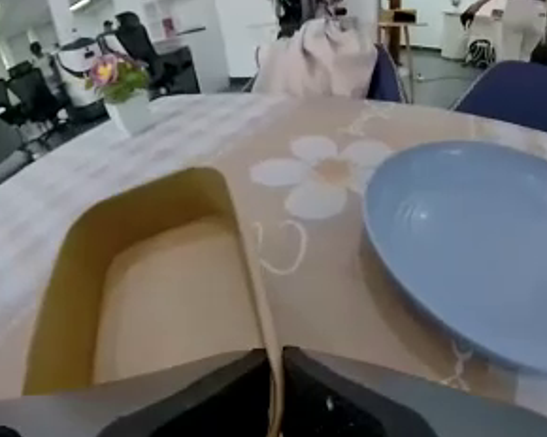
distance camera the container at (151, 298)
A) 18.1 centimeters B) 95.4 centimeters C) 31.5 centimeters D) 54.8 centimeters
A) 18.1 centimeters
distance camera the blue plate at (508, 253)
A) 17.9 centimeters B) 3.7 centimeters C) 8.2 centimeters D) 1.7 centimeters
A) 17.9 centimeters
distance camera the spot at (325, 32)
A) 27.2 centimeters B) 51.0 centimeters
B) 51.0 centimeters
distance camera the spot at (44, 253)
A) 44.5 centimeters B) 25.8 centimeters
B) 25.8 centimeters
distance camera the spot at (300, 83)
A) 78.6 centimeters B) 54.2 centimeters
B) 54.2 centimeters
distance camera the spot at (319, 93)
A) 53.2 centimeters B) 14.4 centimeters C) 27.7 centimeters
A) 53.2 centimeters
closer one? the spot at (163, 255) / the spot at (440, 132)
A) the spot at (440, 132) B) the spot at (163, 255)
B) the spot at (163, 255)
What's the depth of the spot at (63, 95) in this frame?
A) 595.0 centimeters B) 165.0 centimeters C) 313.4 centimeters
C) 313.4 centimeters
